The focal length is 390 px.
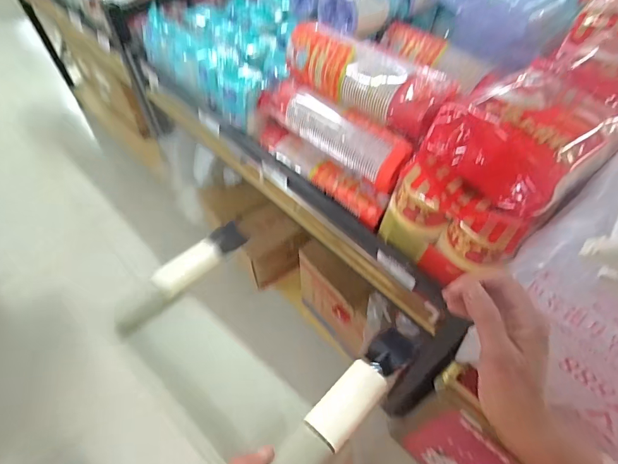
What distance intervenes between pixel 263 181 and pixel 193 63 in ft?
1.207

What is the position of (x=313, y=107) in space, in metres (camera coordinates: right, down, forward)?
(0.011, -0.282, 0.872)

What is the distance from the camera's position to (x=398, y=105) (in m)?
0.765

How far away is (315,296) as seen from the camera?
4.194 ft

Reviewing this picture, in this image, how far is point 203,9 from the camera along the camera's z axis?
1240 millimetres

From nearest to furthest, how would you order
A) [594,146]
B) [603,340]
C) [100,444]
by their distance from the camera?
1. [603,340]
2. [594,146]
3. [100,444]

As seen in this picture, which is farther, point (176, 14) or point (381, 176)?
point (176, 14)

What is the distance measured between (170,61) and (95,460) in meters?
1.401

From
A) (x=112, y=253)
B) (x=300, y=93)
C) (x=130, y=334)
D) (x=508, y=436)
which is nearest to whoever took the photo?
(x=508, y=436)

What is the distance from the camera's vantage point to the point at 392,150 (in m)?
0.775

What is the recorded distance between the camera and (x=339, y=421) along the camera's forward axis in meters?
0.318

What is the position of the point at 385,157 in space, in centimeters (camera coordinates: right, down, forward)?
(15.4, -15.0, 78.0)

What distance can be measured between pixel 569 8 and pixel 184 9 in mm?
1130

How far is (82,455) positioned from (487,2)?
193.8 cm

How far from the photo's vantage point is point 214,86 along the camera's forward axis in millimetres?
993

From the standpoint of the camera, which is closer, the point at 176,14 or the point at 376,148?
the point at 376,148

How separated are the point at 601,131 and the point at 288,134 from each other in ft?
2.065

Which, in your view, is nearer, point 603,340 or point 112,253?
point 603,340

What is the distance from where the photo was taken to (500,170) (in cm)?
64.0

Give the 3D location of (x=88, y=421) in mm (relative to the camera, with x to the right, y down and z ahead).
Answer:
(-818, 701, 1430)

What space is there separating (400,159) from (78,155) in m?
2.052

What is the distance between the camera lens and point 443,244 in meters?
0.742

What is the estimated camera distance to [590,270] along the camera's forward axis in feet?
1.617
